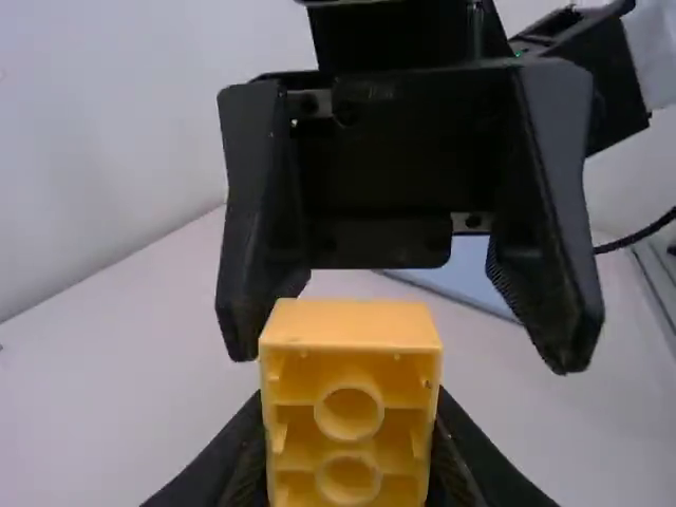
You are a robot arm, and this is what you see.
Operator: to reach the block located at column 349, row 396 the gripper should move how much each direction in its frame
Robot: Travel 0.0 centimetres to the left, 1.6 centimetres up and 1.3 centimetres back.
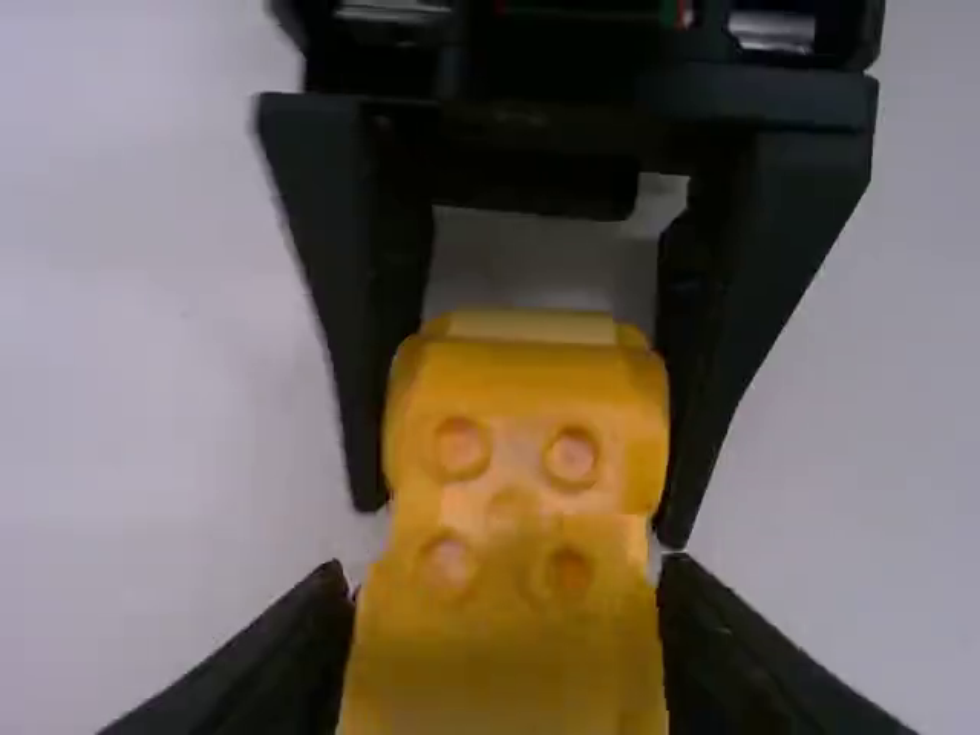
Operator: to reach the yellow assembly located at column 513, row 530 the gripper should move how much each direction in its frame
Robot: Travel 0.1 centimetres to the right, 0.6 centimetres up and 0.8 centimetres forward.
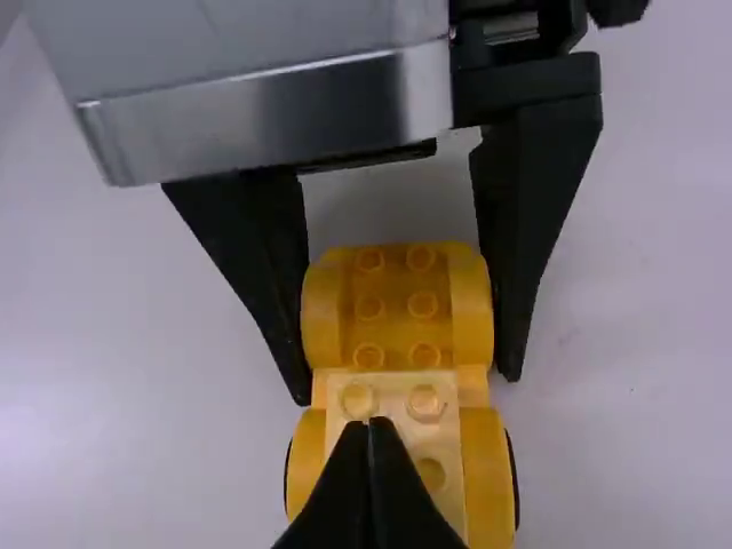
Operator: to reach the pale block located at column 395, row 400 the gripper should move how much each direction in its frame
Robot: Travel 0.6 centimetres to the right, 0.0 centimetres up and 1.3 centimetres forward.
